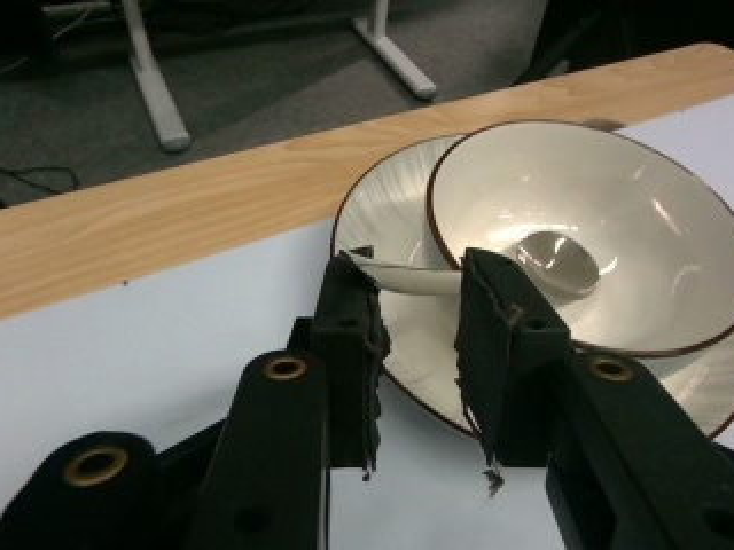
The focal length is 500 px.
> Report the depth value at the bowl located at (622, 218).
Approximately 20.8 cm
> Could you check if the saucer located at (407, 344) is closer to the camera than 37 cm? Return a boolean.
True
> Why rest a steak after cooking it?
Resting lets the juices settle so fewer run out when you cut it.
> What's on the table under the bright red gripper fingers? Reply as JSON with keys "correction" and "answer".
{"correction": "the gripper fingers are black, not red", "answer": "a plate with a bowl on it"}
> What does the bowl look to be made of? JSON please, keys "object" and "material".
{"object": "bowl", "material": "glazed ceramic"}
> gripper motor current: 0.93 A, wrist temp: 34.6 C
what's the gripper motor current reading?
0.93 A
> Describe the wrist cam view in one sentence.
A black two-finger gripper is reaching over a table toward a cream bowl with a dark rim, which sits on a matching plate.
